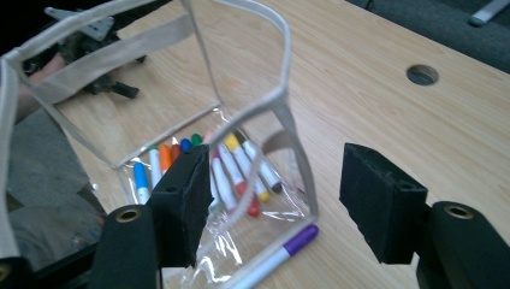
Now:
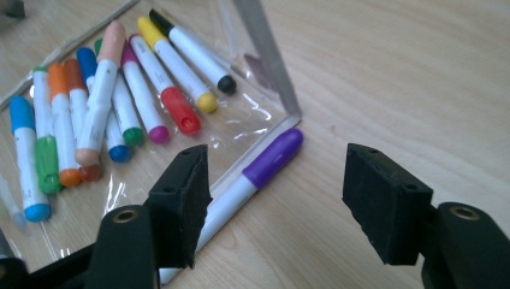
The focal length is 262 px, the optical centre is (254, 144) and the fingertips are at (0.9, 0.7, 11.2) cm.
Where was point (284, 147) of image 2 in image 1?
[308, 236]
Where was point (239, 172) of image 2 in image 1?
[281, 245]
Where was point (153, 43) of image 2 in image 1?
[232, 149]
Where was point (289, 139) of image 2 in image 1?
[311, 230]
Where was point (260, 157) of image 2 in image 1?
[293, 237]
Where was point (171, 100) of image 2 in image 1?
[243, 192]
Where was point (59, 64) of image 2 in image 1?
[167, 146]
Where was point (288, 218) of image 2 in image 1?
[305, 275]
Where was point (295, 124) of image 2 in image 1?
[313, 220]
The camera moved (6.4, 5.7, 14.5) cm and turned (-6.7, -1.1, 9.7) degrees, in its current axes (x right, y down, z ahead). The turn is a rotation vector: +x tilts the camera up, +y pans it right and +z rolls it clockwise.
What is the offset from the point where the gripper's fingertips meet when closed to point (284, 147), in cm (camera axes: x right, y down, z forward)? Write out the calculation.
In image 1: (308, 236)
Lens distortion: small
With the camera's turn undone = (308, 236) rotated by (6.7, 1.1, -9.7) degrees = (323, 193)
Parallax in y = 193 - 147 = 46 px
Pixels from centre = 193 - 144 = 49 px
Depth = (focal length * move down - pixels from centre * move ahead) / parallax = (262 * 5.7 - 49 * 14.5) / 46 = (1493.4 - 710.5) / 46 = 782.9 / 46 = 17.0 cm
Right of the camera = (x - centre x) * depth / focal length = (284 - 254) * 17.0 / 262 = 1.9 cm
Down from the camera = (y - centre y) * depth / focal length = (147 - 144) * 17.0 / 262 = 0.2 cm
Offset = (right, down, depth) - fingertips = (1.9, 0.2, 17.0) - (0.9, 0.7, 11.2) = (1.0, -0.5, 5.8) cm
Is that point where the fingertips would close? no
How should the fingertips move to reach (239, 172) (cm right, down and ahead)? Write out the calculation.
In image 1: (281, 245)
Lens distortion: small
With the camera's turn undone = (281, 245) rotated by (6.7, 1.1, -9.7) degrees = (299, 205)
Parallax in x = 299 - 239 = 60 px
Pixels from centre = 299 - 254 = 45 px
Depth = (focal length * move right - pixels from centre * move ahead) / parallax = (262 * 6.4 - 45 * 14.5) / 60 = (1676.8 - 652.5) / 60 = 1024.3 / 60 = 17.1 cm
Right of the camera = (x - centre x) * depth / focal length = (239 - 254) * 17.1 / 262 = -1.0 cm
Down from the camera = (y - centre y) * depth / focal length = (172 - 144) * 17.1 / 262 = 1.8 cm
Offset = (right, down, depth) - fingertips = (-1.0, 1.8, 17.1) - (0.9, 0.7, 11.2) = (-1.9, 1.1, 5.9) cm
Is that point where the fingertips would close? no
